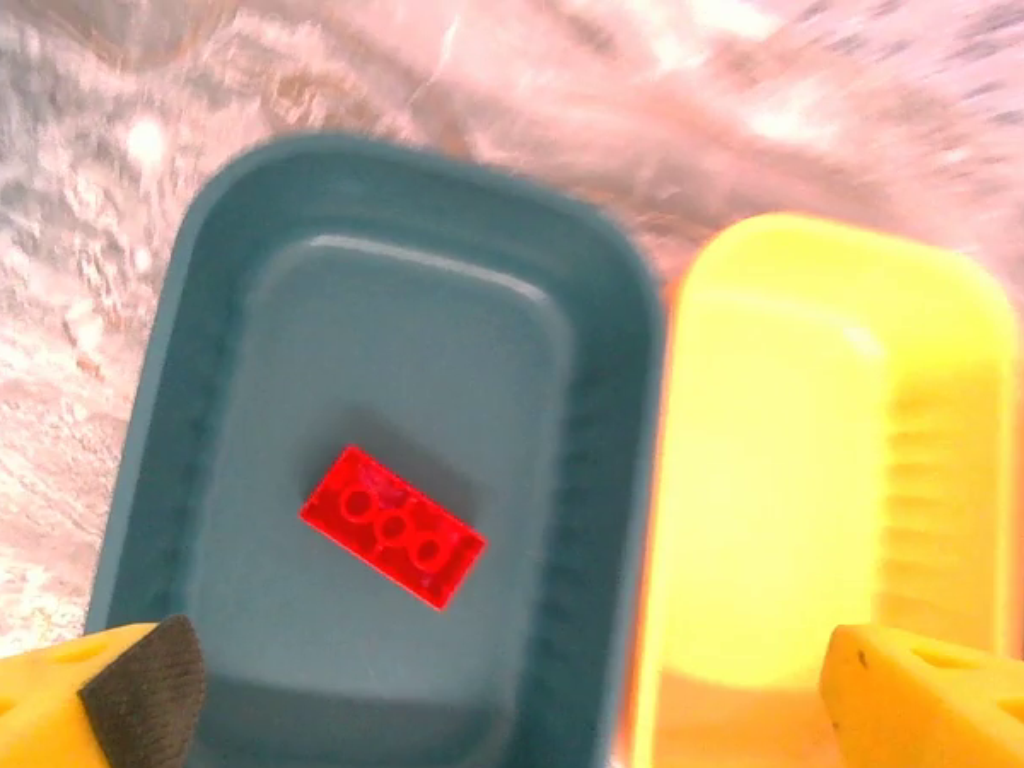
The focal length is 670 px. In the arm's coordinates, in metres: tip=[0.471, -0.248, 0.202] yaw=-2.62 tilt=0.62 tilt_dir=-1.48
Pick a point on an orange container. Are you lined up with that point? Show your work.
Orange container: pixel (842, 470)
Where the gripper would land if it went straight down: (383, 551)
Offset right in the picture ≈ 0.222 m
Offset up in the picture ≈ 0.031 m
Picture right, in the arm's axes = (cos(yaw), sin(yaw)) = (cos(-2.62), sin(-2.62)) = (-0.867, -0.498)
Picture up, in the arm's axes = (-sin(yaw), cos(yaw)) = (0.498, -0.867)
Move = offset right × picture right + offset up × picture up = 0.222 × (-0.867, -0.498) + 0.031 × (0.498, -0.867) = (-0.177, -0.137) m
Goal = tip + move = (0.471, -0.248) + (-0.177, -0.137) = (0.294, -0.385) m
Length of the move = √((-0.177)² + (-0.137)²) = 0.224 m
Lined up (within 0.02 m)? 0.224 ≥ 0.02, so no
